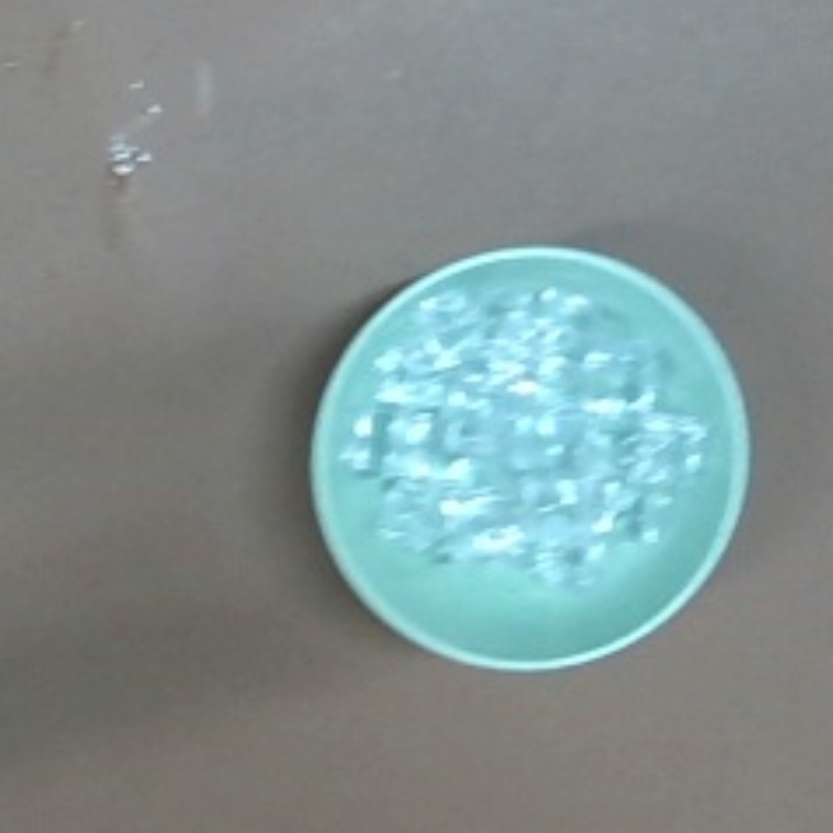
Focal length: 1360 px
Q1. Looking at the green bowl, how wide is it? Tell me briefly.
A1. About 13.8 centimetres across.

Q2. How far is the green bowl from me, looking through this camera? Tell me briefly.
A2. Approximately 45.5 centimetres.

